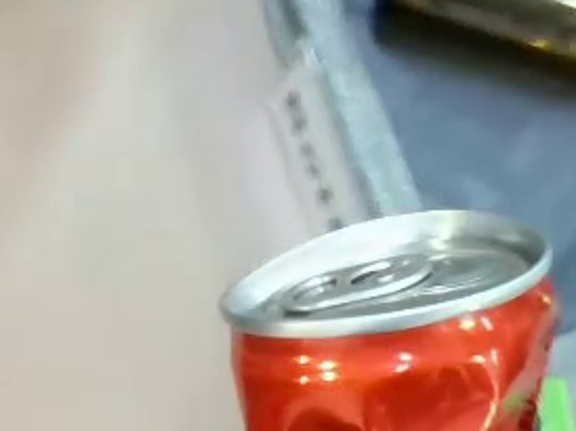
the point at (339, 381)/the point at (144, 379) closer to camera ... The point at (339, 381)
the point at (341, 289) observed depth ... 0.122 m
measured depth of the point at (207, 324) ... 0.366 m
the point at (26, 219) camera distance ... 0.370 m
